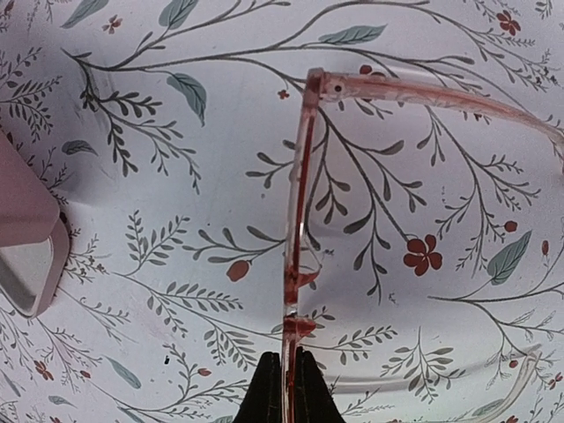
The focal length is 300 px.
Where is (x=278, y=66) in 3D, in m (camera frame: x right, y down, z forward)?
(-0.002, -0.058, 0.112)

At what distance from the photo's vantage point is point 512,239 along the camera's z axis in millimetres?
116

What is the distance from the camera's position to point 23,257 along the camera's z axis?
5.11 inches

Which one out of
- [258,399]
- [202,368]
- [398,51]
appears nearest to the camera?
[258,399]

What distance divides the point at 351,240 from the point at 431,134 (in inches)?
2.20

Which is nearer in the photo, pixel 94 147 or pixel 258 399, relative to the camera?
pixel 258 399

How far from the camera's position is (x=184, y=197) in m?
0.12

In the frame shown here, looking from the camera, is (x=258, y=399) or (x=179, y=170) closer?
(x=258, y=399)

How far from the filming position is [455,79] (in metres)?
0.11

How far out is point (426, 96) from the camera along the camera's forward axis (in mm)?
110

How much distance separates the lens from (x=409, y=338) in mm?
125

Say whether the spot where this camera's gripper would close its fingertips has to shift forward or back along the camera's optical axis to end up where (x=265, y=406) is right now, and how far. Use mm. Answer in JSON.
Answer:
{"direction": "back", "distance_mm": 30}

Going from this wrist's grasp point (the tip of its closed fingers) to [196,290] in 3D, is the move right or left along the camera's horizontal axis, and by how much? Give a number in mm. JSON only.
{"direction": "left", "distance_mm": 40}

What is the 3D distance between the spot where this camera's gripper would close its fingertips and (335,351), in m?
0.04

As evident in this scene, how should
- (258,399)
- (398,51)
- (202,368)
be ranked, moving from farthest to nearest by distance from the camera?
(202,368)
(398,51)
(258,399)

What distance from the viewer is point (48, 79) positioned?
0.12 metres

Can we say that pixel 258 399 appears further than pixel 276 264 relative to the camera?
No

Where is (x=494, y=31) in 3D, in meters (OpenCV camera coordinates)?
(0.103, -0.087, 0.103)

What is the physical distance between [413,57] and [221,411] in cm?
19.7

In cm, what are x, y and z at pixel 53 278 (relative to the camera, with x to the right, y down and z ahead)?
(-11.9, 3.6, 12.1)

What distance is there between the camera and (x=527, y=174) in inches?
4.38

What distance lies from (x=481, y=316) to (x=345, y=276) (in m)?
0.08

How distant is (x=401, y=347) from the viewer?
0.12 m

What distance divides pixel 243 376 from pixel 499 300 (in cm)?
13.4

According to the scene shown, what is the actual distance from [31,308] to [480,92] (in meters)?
0.26

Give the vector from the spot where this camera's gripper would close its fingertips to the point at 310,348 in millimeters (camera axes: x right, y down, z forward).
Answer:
(11, 11, 34)

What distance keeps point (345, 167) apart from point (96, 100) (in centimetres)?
11.9
